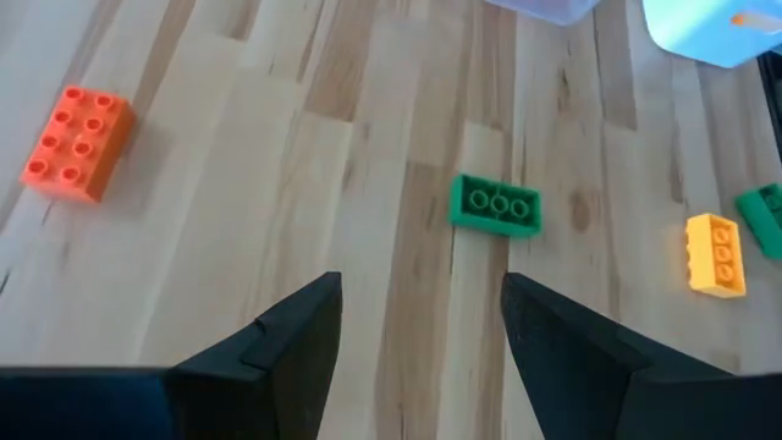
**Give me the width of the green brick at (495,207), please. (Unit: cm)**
3.7

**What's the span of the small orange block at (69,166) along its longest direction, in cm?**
6.6

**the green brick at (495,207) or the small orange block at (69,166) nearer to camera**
small orange block

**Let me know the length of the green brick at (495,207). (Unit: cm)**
6.7

